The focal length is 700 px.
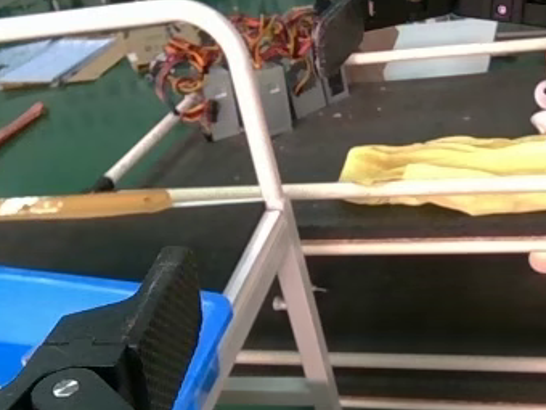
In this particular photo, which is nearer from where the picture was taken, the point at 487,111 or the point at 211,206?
the point at 211,206

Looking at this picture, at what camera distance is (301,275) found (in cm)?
86.8

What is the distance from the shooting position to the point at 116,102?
5098mm

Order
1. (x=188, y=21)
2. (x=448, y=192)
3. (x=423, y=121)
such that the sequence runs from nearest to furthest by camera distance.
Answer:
1. (x=188, y=21)
2. (x=448, y=192)
3. (x=423, y=121)

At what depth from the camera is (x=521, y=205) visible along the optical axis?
1083 millimetres

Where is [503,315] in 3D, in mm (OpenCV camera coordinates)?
(510, 245, 1485)

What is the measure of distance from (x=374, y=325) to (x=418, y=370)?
15.2cm

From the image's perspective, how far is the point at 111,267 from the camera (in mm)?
787

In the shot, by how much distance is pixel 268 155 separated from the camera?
805mm

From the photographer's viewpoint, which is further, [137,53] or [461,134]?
[137,53]

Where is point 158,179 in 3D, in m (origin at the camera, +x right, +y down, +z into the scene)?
(-0.235, -0.053, 1.532)

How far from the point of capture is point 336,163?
4.591 feet

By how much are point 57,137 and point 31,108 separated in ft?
1.775

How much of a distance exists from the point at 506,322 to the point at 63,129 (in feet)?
12.521

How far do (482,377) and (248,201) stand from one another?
2.651 ft

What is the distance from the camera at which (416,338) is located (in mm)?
1499

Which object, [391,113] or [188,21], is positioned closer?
[188,21]

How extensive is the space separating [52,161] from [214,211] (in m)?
3.678

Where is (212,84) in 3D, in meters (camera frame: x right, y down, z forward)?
(-0.130, -0.274, 1.646)

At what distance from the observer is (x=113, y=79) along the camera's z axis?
5529mm

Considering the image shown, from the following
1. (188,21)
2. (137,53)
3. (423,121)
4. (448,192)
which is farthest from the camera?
(137,53)

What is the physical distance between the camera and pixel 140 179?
1.553m

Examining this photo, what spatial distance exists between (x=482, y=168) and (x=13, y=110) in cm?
461.9
